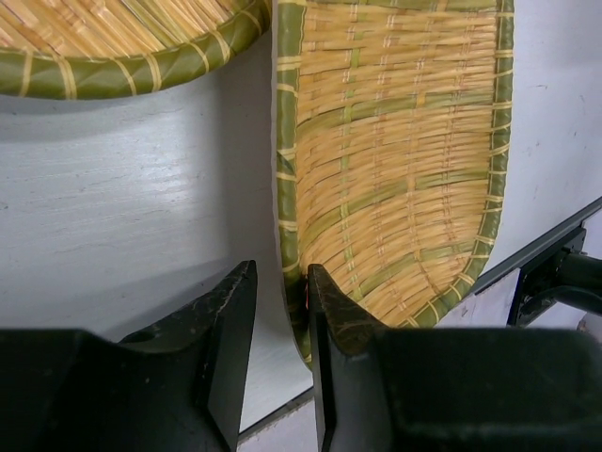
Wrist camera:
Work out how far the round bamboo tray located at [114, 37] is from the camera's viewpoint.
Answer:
Approx. 0.097 m
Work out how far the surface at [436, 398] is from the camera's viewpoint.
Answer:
Approx. 0.030 m
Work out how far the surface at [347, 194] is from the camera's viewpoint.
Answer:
Approx. 0.177 m
